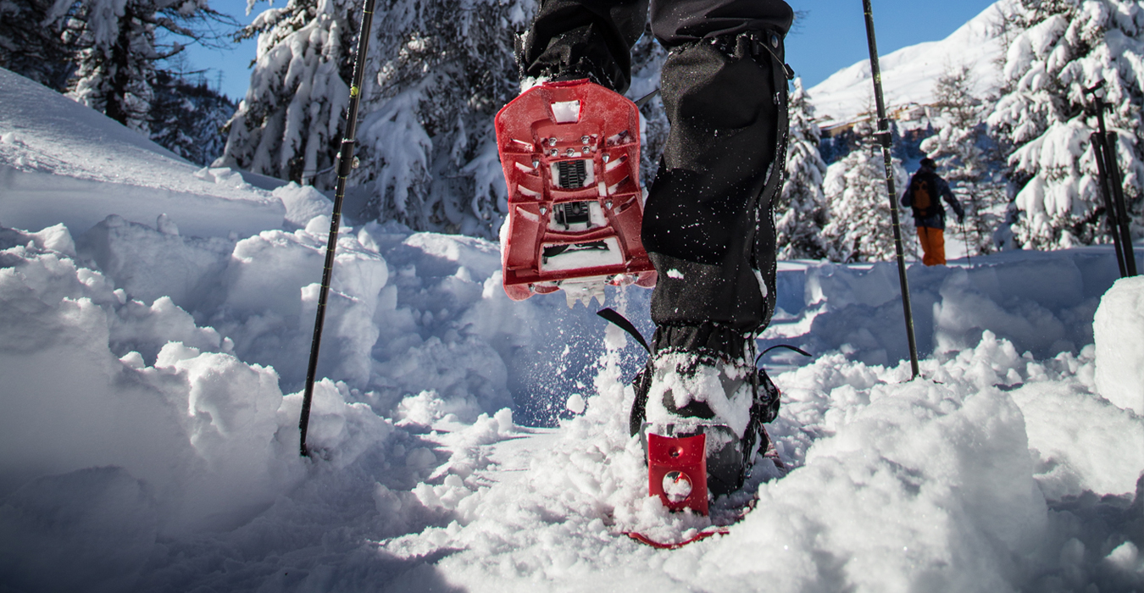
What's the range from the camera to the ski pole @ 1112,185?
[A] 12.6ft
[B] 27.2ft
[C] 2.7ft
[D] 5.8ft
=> A
